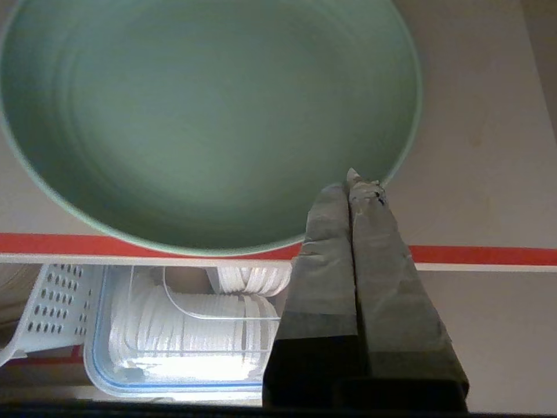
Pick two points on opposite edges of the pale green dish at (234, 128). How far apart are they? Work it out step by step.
Actual size: about 18.4 cm
Edges: (5, 128), (415, 128)
Size in pixels = 415 - 5 = 410 px
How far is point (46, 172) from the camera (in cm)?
15.6
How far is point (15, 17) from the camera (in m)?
0.178
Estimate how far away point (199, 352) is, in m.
0.336
